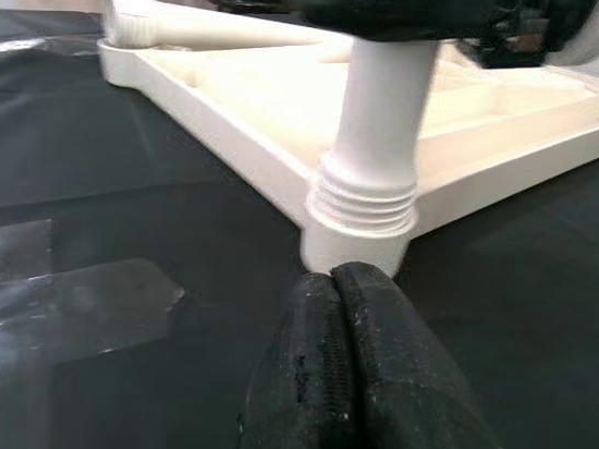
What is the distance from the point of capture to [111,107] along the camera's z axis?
0.35 metres

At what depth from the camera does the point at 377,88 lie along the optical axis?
0.16 metres

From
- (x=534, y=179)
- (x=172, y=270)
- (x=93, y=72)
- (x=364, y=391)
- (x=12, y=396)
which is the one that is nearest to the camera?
(x=364, y=391)

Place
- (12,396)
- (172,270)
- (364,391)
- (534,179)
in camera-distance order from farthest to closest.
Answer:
(534,179), (172,270), (12,396), (364,391)

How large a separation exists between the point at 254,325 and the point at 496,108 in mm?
335

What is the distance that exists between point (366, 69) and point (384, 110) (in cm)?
1.6

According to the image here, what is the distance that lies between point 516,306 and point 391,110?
0.391 feet

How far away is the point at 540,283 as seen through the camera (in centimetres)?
22.8

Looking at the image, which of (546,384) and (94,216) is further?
(94,216)

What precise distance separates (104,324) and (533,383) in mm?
175

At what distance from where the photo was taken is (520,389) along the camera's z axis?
17.1 centimetres

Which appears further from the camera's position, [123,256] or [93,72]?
[93,72]

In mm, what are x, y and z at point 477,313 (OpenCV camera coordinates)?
(82, 41, 203)

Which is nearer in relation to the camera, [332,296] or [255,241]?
[332,296]

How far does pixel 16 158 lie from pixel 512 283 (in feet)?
0.96

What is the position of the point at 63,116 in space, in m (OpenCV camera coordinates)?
(-0.173, -0.079, 0.330)

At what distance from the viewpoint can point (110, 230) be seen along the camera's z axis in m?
0.23

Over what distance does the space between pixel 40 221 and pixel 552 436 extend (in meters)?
0.25

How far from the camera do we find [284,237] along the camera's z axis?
241mm

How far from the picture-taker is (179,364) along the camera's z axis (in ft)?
0.55

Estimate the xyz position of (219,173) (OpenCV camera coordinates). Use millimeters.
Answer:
(-52, -32, 289)

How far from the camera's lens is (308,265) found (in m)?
0.20

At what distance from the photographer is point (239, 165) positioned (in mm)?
273
